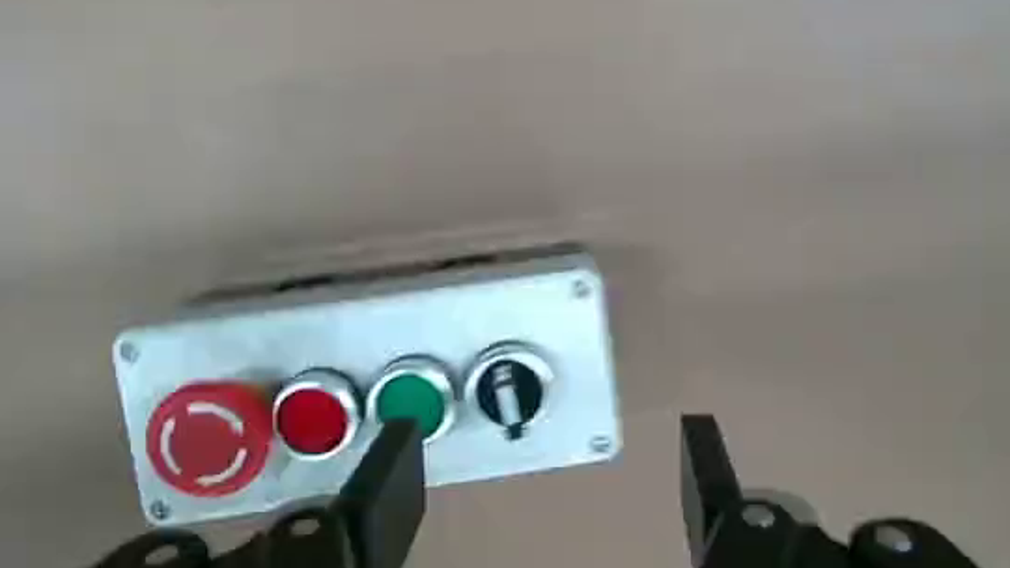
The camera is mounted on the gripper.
Question: Set the gripper width for the large red button at pixel 210,426: how wide is it?
(A) 2.0 cm
(B) 7.2 cm
(C) 3.7 cm
Answer: (C)

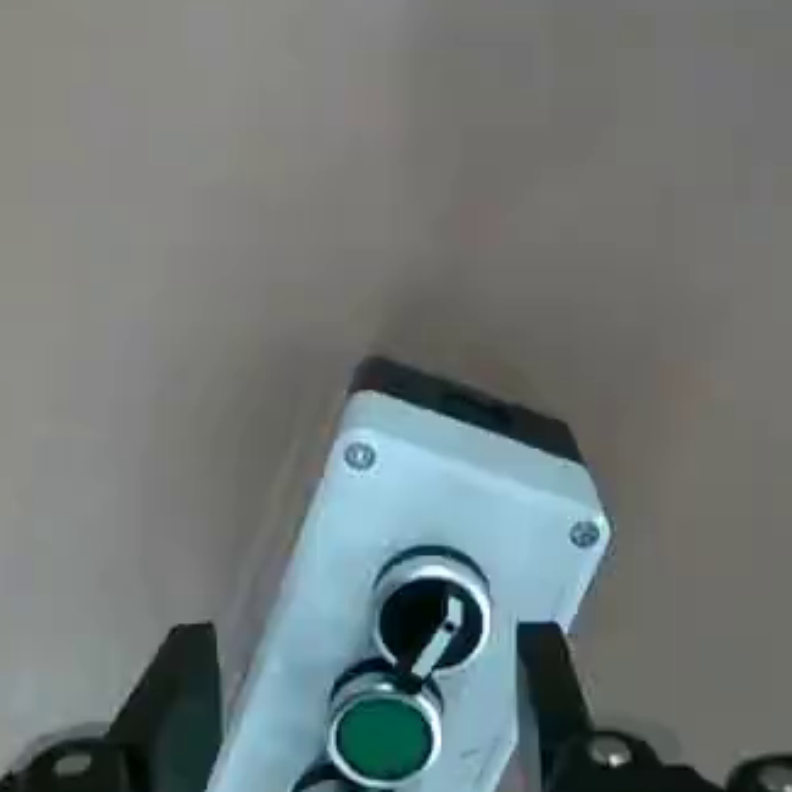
Question: Set the gripper width for the green button: how wide is it, in centimeters?
Answer: 2.2 cm

